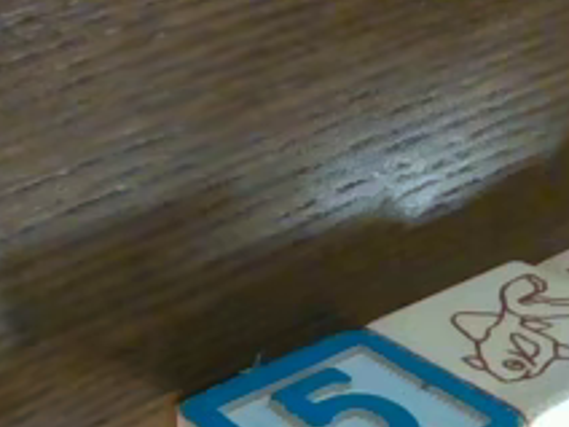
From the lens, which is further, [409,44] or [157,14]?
[409,44]

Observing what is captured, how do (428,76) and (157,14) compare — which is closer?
(157,14)

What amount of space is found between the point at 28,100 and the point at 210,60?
0.068 feet

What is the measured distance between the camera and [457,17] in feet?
0.380

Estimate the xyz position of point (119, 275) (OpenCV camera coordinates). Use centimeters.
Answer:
(-1.8, 0.7, 9.6)

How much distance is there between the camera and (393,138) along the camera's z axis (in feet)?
0.377

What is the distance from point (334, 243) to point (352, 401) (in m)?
0.022

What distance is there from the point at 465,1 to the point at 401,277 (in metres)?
0.037

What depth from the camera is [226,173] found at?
0.331ft

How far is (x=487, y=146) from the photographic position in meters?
0.126

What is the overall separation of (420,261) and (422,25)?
0.105 ft

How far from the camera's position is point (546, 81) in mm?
129

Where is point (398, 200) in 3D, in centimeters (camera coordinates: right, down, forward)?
(1.5, -0.2, 11.8)

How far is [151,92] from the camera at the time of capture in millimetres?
93

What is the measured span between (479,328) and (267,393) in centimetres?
3.0

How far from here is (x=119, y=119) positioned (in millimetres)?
91

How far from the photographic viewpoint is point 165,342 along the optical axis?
0.334 feet

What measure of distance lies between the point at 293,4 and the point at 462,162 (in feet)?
0.120

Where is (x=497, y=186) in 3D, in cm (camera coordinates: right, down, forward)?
(3.1, -0.4, 13.0)

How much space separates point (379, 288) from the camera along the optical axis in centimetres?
12.0
